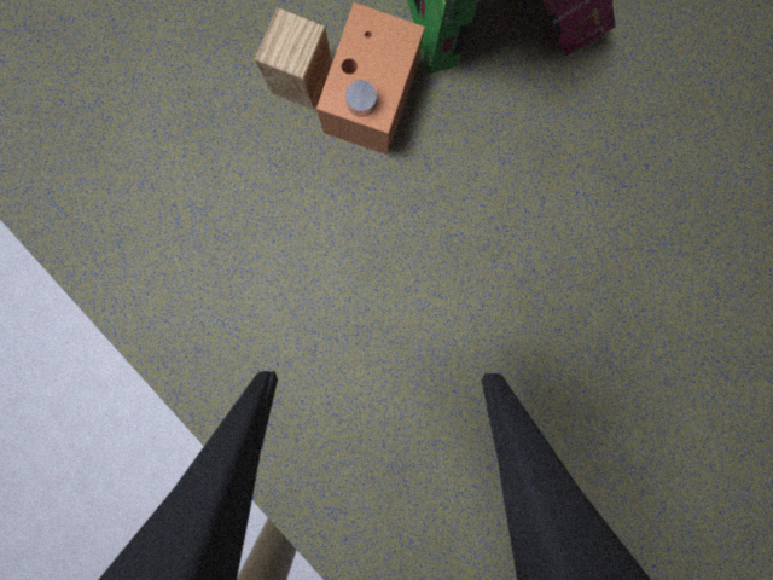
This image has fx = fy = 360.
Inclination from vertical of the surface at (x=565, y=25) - 0 deg
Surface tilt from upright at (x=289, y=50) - 90 deg
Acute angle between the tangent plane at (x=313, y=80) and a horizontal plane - 90 deg
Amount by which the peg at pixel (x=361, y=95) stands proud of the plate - 1 cm
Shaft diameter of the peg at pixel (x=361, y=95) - 3 cm
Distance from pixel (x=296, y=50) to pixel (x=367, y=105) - 8 cm
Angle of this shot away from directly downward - 3 deg
